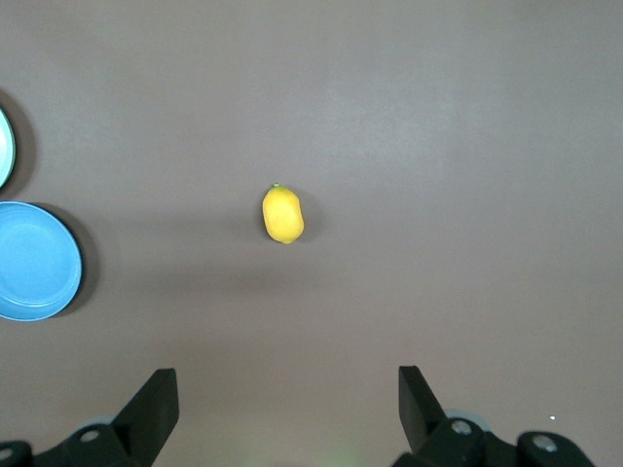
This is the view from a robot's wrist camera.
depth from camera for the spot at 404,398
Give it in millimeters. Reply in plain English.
The depth of the spot at 404,398 is 139 millimeters.
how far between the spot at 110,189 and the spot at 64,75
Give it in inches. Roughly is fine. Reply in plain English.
The actual distance between the spot at 110,189 and the spot at 64,75 is close to 7 inches.
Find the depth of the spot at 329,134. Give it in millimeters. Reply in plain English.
The camera sees the spot at 329,134 at a depth of 589 millimeters.
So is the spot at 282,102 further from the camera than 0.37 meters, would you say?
yes
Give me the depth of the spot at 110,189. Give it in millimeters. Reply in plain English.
In this image, the depth of the spot at 110,189 is roughly 607 millimeters.
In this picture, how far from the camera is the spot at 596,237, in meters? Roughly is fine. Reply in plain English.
The range from the camera to the spot at 596,237 is 0.62 meters.
